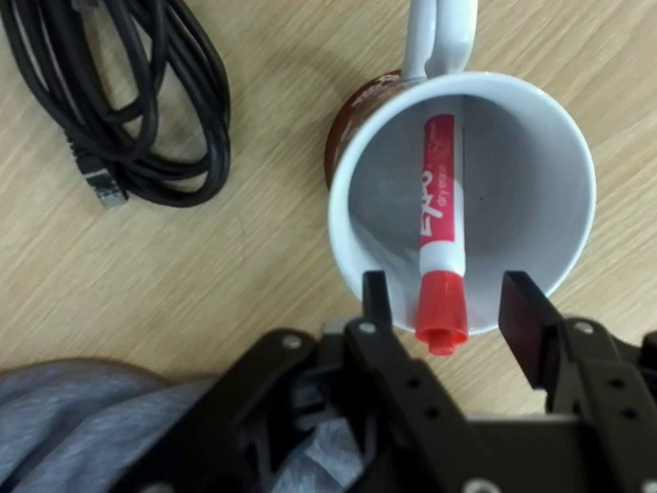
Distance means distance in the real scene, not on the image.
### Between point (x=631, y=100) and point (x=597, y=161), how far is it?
32 millimetres

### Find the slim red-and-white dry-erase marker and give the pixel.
(x=441, y=199)

